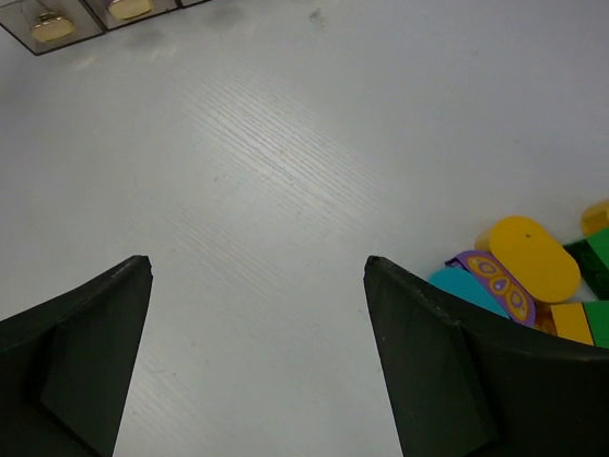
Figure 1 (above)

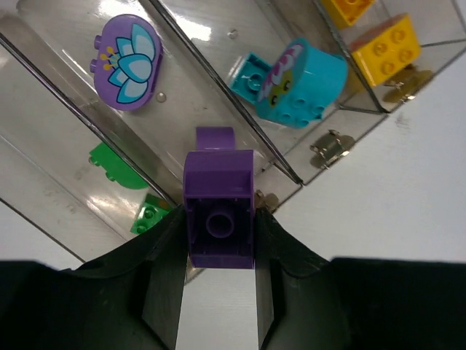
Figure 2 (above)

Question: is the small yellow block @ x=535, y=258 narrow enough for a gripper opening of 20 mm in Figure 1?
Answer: No

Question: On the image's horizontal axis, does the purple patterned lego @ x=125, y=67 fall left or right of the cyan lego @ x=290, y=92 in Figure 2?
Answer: Left

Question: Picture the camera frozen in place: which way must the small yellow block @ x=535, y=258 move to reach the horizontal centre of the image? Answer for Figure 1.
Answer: Left

